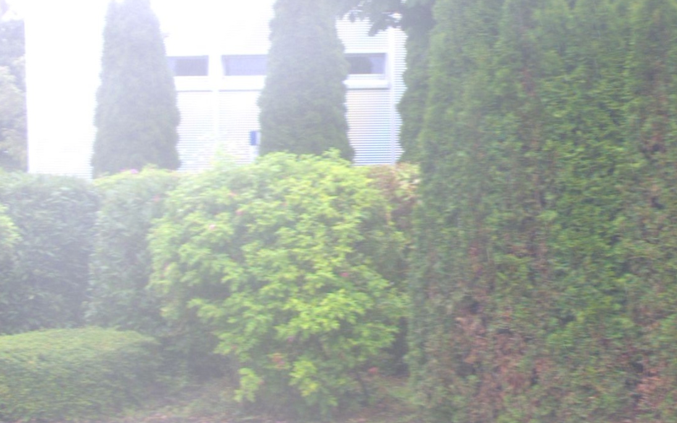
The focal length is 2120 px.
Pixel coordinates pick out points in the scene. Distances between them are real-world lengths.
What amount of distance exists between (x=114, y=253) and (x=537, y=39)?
175 inches

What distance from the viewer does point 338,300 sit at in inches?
522

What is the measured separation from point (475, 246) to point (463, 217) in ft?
0.73

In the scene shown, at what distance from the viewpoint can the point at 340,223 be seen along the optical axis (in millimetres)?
13456

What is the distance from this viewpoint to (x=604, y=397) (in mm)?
12651

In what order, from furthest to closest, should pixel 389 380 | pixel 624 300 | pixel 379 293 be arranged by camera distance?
pixel 389 380
pixel 379 293
pixel 624 300

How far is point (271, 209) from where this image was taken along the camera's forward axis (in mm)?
13522

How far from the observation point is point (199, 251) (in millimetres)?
13632

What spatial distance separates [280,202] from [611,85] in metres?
2.39

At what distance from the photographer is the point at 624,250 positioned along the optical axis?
1258 cm

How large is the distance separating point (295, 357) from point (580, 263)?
76.3 inches

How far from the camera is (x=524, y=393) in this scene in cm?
1281

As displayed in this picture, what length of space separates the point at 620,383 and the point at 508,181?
54.4 inches

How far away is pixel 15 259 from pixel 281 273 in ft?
11.0

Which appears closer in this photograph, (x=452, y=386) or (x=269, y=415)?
(x=452, y=386)

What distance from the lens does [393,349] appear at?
13433 millimetres

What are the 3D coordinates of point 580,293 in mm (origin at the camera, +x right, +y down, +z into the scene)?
(1455, 485, 12671)

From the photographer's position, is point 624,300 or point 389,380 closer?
point 624,300

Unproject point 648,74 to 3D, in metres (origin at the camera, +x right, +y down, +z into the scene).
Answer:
(1.85, -0.81, 12.61)

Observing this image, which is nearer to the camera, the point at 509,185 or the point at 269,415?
the point at 509,185

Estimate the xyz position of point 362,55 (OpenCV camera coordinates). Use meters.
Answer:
(0.30, -1.92, 26.25)

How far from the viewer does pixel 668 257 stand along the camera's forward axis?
40.8 ft

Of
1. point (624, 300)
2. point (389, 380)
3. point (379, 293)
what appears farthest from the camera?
point (389, 380)
